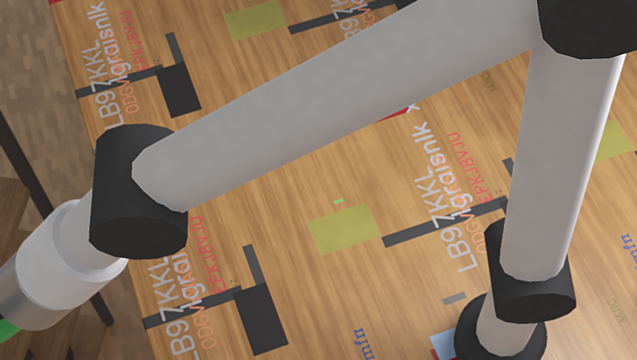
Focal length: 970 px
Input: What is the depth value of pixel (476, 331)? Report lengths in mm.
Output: 813 mm
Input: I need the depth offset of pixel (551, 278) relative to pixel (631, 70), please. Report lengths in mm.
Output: -317 mm
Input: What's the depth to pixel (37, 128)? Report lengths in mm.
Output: 1933 mm
